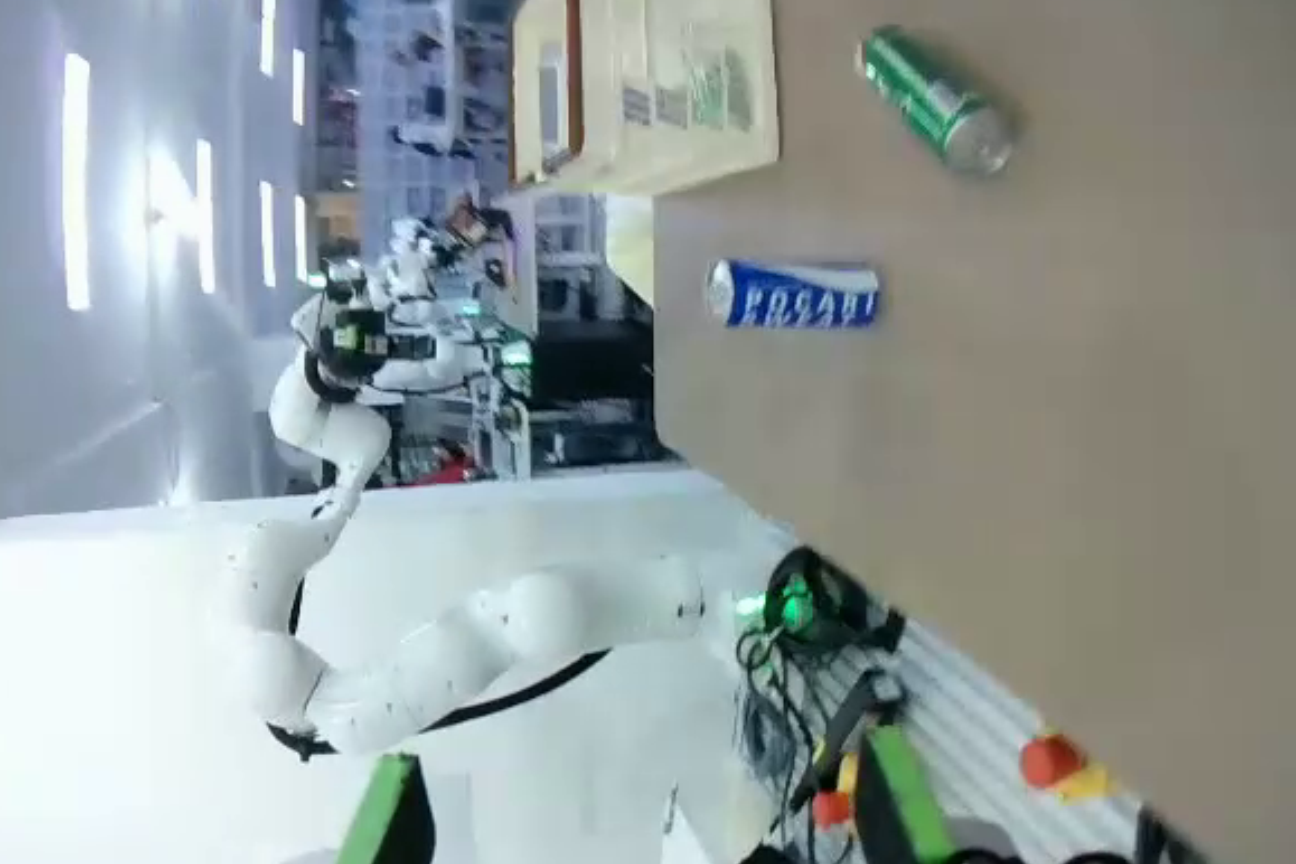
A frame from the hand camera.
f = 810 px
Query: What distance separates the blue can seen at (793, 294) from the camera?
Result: About 57.6 cm.
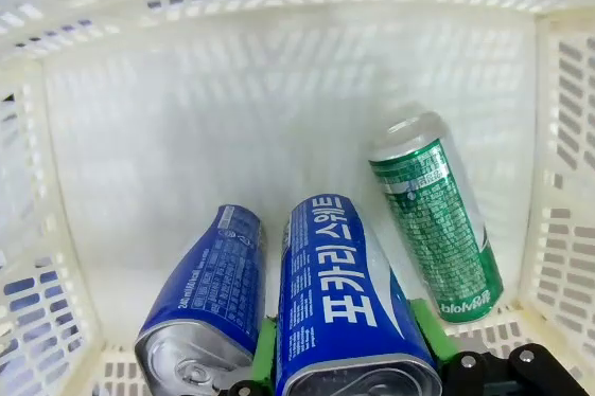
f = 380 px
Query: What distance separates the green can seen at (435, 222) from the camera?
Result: About 21.6 cm.
